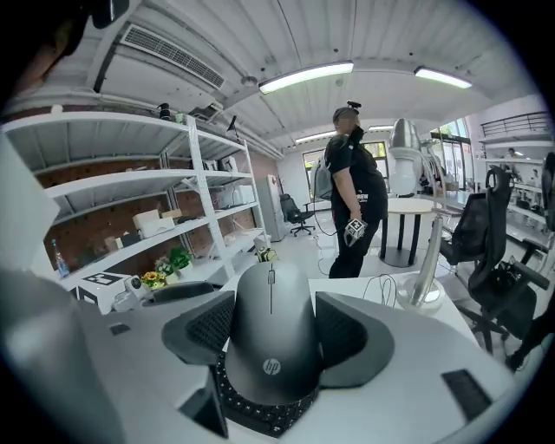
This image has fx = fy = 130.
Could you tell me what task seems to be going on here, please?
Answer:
The gripper seems to be picking up or placing a computer mouse.
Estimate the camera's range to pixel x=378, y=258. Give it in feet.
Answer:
~5.3 ft
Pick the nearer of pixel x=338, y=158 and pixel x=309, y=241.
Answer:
pixel x=338, y=158
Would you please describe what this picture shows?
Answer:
A fisheye view of a bright workspace shows a gripper with a black HP mouse between its fingers above a keyboard, with white shelves, office chairs and a standing person in the background.
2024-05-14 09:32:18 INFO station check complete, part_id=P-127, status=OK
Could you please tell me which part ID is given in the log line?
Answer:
P-127
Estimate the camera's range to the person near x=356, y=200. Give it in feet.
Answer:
~2.4 ft
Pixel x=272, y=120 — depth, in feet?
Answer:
~8.8 ft
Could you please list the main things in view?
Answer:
Computer mouse, keyboard, gripper, shelves, person, chairs, tables, flowers
